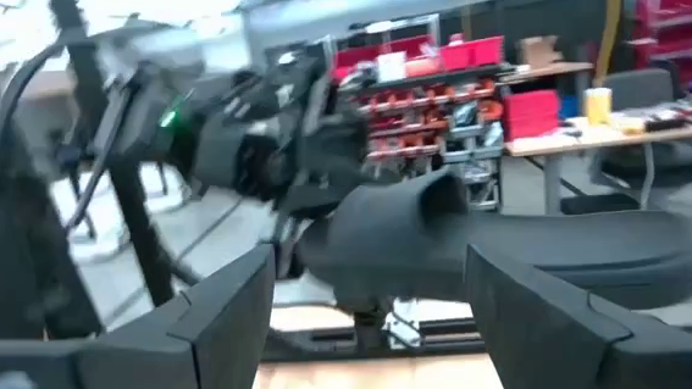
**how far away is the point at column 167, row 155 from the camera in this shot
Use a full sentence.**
Seen from the camera, the point at column 167, row 155 lies at a depth of 1.0 feet.

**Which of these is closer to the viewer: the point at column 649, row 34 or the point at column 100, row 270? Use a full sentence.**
Looking at the point at column 649, row 34 and the point at column 100, row 270, what sits nearer the lens is the point at column 100, row 270.

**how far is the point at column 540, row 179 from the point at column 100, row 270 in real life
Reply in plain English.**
Straight-line distance, the point at column 100, row 270 to the point at column 540, row 179: 13.7 feet.

